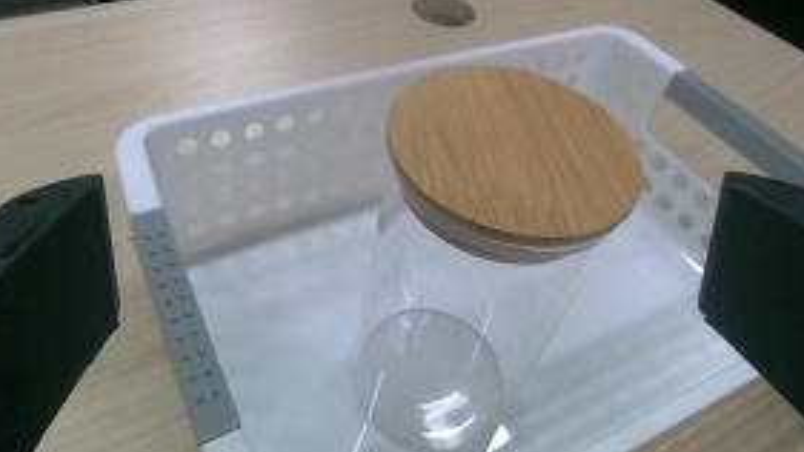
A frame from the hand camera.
What gripper opening do I need for the lid? I need it in cm. 6.3
Need the closer of the white basket and the lid to the camera. lid
